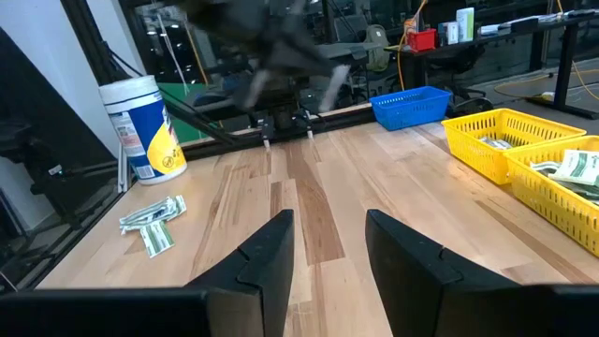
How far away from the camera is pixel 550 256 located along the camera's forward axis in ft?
0.941

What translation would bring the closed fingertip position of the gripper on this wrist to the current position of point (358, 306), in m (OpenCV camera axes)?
(0.037, 0.107, 0.169)

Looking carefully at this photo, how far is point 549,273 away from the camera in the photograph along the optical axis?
0.883 feet

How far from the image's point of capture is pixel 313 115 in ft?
2.636

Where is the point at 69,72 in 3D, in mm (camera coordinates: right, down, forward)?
(-1451, -595, 1829)

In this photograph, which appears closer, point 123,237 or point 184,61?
point 123,237

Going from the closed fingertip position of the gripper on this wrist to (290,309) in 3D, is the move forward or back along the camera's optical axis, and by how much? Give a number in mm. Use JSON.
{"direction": "forward", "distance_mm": 180}

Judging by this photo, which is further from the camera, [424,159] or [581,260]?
[424,159]

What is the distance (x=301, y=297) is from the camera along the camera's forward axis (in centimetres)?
29.9

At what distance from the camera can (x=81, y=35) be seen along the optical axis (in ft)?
1.907

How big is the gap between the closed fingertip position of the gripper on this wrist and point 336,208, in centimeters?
32.9

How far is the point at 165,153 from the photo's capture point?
24.89 inches

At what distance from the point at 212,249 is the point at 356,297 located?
20.6 cm

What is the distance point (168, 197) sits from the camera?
0.550m

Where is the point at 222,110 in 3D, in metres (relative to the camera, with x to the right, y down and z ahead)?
(-0.288, -0.200, 1.027)

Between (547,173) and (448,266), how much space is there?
0.356 m

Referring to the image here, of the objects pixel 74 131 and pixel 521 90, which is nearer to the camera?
pixel 74 131

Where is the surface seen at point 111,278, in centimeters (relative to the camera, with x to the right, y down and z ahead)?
(-25.0, 13.8, 38.3)

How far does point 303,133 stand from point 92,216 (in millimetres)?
474

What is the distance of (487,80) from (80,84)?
4.764 meters

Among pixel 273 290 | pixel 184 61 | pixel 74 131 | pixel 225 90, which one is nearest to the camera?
pixel 273 290

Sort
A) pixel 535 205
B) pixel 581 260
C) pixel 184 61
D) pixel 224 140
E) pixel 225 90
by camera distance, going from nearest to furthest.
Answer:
pixel 581 260 → pixel 535 205 → pixel 224 140 → pixel 225 90 → pixel 184 61

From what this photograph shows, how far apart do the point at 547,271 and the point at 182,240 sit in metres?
0.428

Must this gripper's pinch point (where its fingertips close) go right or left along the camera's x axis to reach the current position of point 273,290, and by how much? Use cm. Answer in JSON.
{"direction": "left", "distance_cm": 1.8}

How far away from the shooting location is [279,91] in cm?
69.5

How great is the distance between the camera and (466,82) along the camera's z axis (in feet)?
13.277

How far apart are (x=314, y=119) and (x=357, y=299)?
0.561 m
